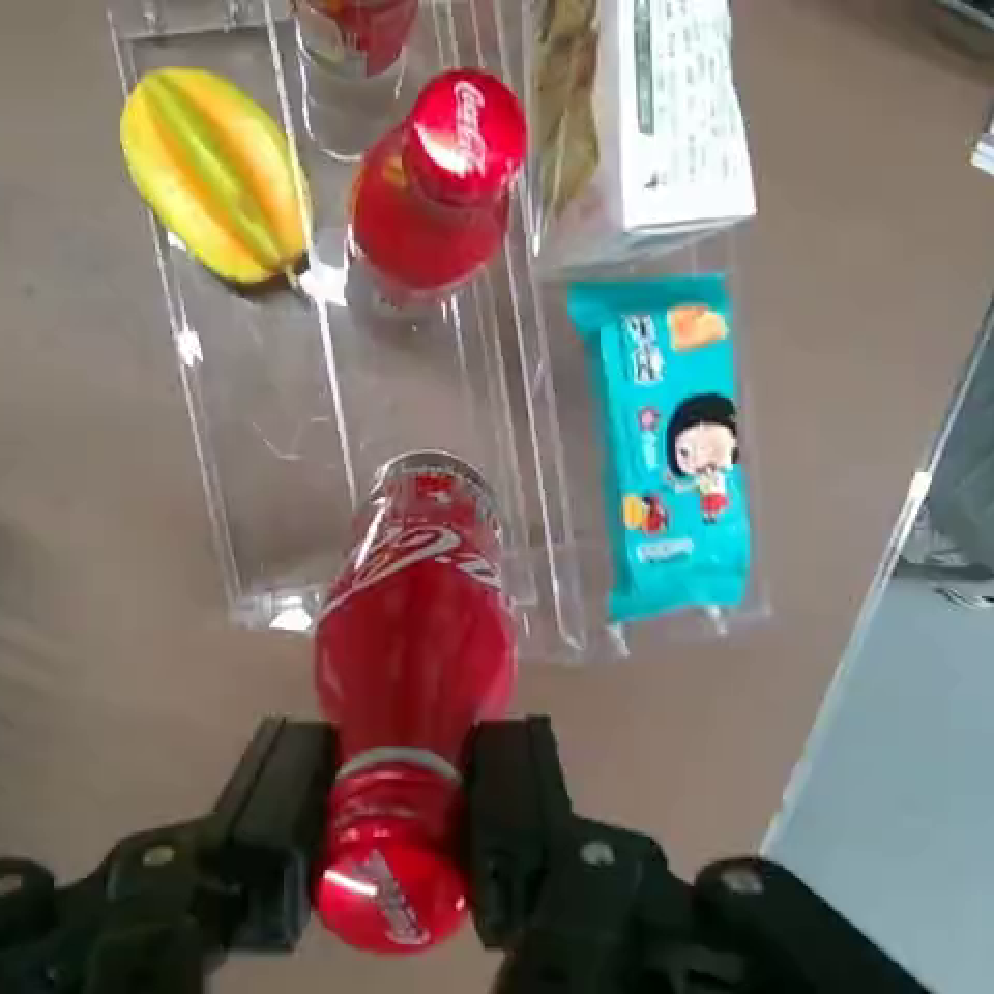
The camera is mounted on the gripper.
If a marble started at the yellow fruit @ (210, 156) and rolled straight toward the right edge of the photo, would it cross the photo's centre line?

Yes.

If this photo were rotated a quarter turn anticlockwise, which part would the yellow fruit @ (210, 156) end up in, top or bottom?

Bottom.

